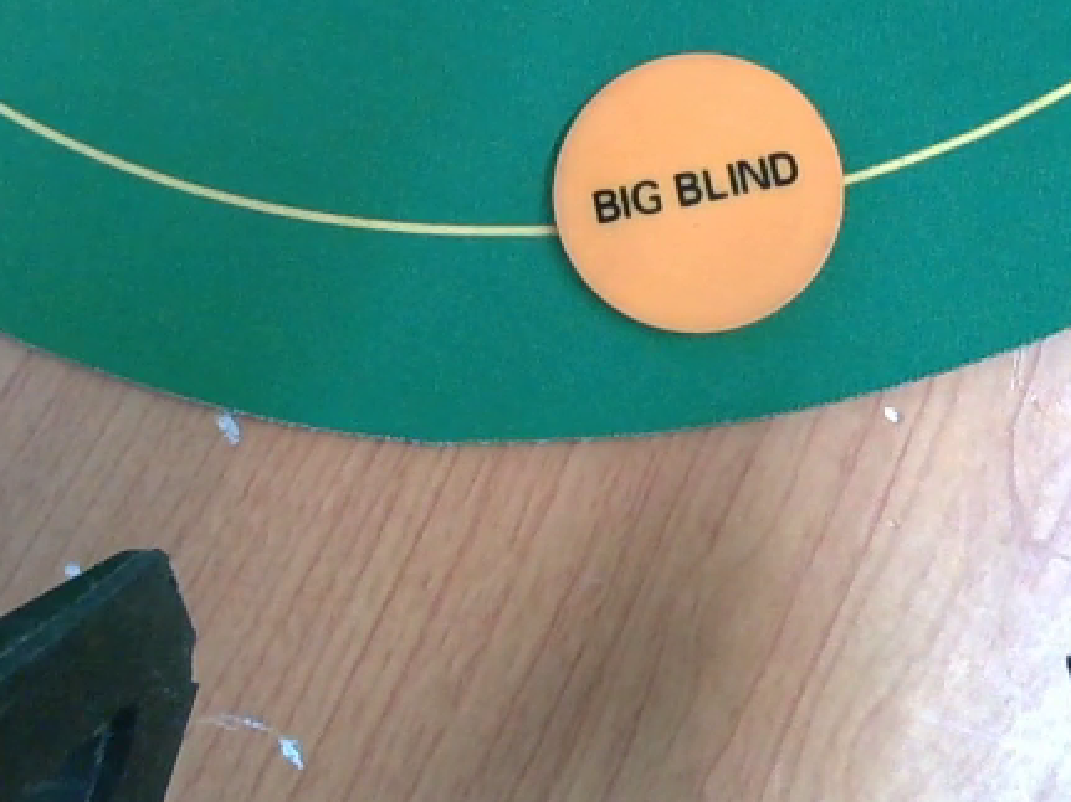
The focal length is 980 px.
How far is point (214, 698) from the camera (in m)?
0.16
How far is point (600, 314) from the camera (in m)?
0.17
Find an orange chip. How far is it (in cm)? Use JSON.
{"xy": [701, 167], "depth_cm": 16.5}
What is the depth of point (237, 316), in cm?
17.0
